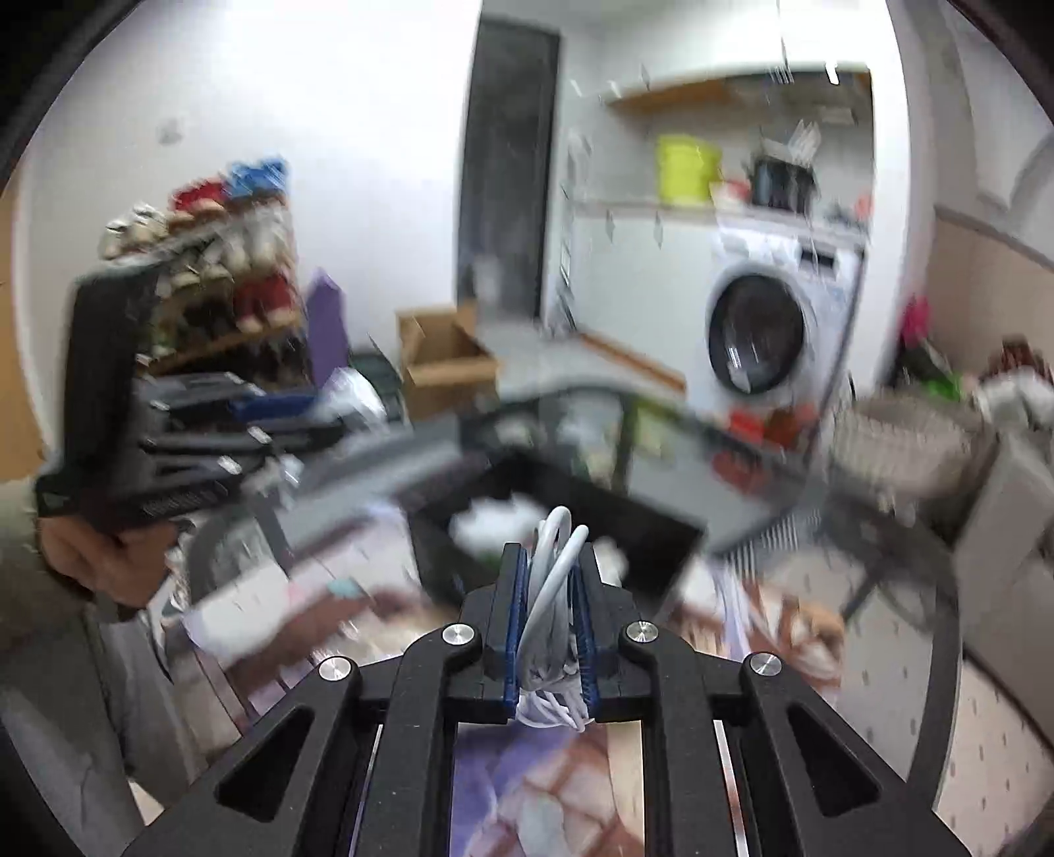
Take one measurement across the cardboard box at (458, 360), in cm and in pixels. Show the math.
Real size ≈ 32.4 cm
Edge pixels: (401, 367), (493, 356)
Apparent size = √((493 − 401)² + (367 − 356)²) = 93 px
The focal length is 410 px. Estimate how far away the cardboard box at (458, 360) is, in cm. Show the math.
Depth = focal length × real size ÷ apparent size = 410 × 32.4 ÷ 93 = 142.8 cm
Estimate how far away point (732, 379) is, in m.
1.35
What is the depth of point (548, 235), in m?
2.21
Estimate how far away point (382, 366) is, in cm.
130.3
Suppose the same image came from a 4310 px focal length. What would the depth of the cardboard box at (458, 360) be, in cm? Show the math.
Depth = focal length × real size ÷ apparent size = 4310 × 32.4 ÷ 93 = 1501.5 cm
